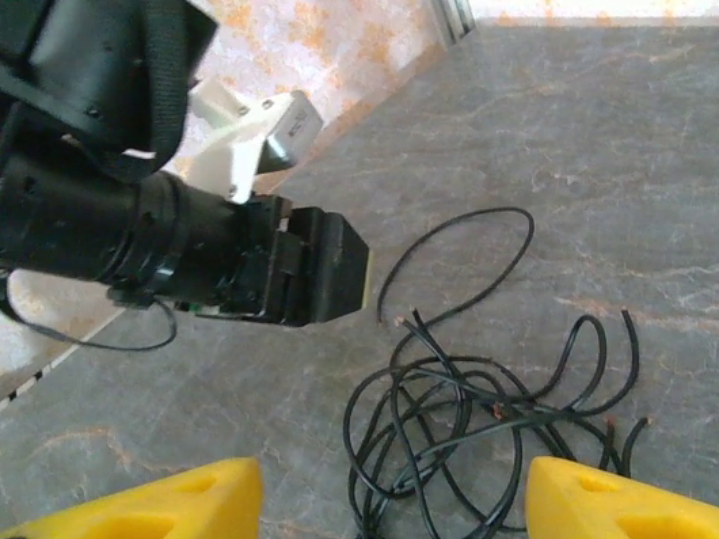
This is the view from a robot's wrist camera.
Q1. Is point column 674, row 236 in front of point column 520, row 226, as seen from the camera?
A1. yes

Q2. Estimate how far from the lens point column 669, row 473 is.
A2. 21.8 cm

Q3. I need the actual distance from point column 674, row 236 to point column 520, row 226, not the on-screen one.
A3. 10.0 cm

Q4. how far away is point column 168, row 196 from the camera in this shot
A4. 24.0 cm

